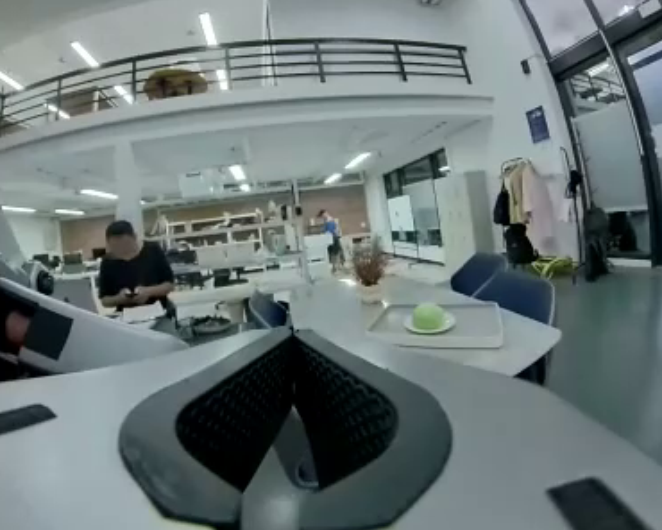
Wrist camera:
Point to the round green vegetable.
(430,316)

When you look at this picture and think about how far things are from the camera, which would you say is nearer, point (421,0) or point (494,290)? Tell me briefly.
Point (494,290) is closest.

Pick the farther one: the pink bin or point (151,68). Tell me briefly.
I don't see a pink bin.

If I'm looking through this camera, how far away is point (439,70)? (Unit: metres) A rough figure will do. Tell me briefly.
Close to 3.5 meters.

